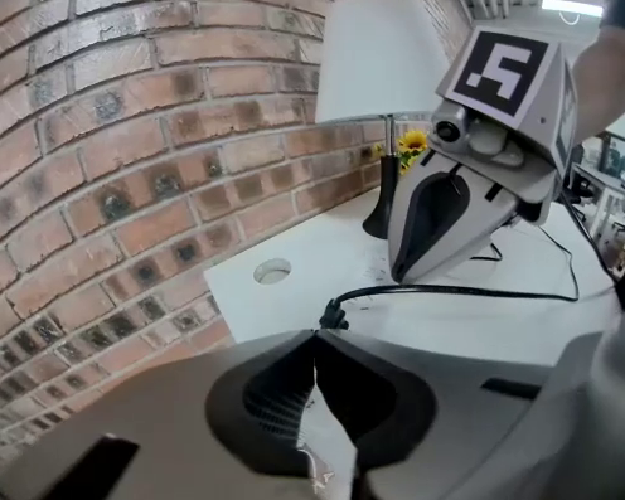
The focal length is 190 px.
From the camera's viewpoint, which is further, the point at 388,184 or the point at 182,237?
the point at 388,184

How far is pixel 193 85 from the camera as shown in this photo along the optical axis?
18.0cm

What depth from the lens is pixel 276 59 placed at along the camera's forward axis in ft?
0.75

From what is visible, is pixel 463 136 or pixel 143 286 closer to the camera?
pixel 463 136

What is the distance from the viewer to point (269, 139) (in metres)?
0.29

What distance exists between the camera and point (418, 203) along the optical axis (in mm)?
141

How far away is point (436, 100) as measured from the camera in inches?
5.61

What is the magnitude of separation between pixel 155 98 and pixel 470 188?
1.167 feet

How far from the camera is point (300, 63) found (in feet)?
0.84

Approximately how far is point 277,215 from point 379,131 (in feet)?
1.29

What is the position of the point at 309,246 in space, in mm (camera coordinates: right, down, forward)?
(-5, -7, 326)

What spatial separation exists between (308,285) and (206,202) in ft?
0.66

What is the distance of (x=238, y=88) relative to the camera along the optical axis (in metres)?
0.22

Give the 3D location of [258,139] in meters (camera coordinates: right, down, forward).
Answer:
(-0.090, -0.184, 0.278)

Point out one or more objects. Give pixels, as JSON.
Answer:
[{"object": "black plug", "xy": [333, 321]}]

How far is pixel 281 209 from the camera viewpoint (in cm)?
36.2

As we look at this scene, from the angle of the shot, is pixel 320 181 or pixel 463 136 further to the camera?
pixel 320 181

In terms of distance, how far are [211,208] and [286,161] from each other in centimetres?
16.1
